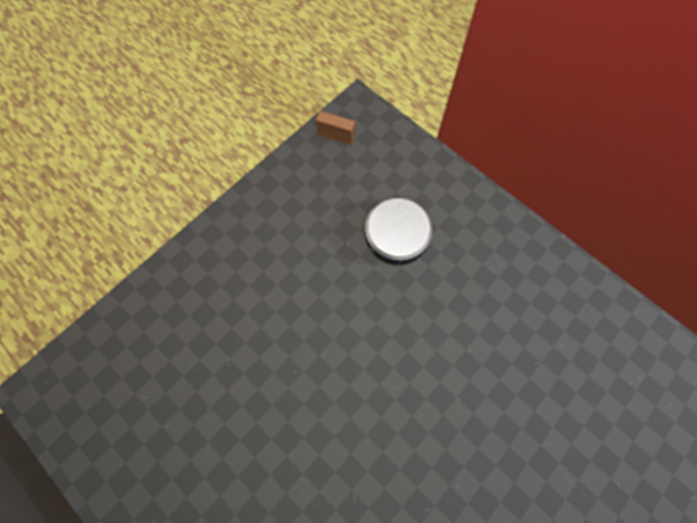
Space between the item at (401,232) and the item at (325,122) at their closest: 4.3 in
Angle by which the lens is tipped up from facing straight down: 17°
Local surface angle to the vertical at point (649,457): 90°
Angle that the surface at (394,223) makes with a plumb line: 90°
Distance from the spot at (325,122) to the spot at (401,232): 7.4 in
